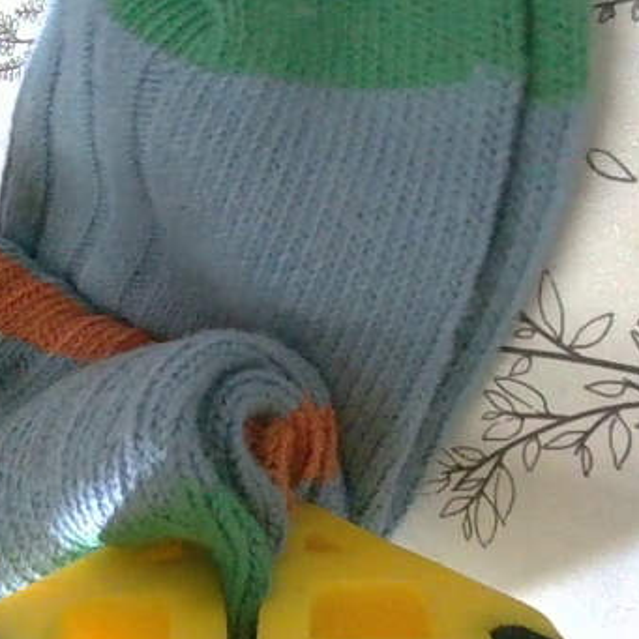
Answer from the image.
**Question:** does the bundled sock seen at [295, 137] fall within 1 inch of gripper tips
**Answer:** No.

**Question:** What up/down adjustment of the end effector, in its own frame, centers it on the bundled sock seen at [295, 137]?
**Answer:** Up 4.9 cm.

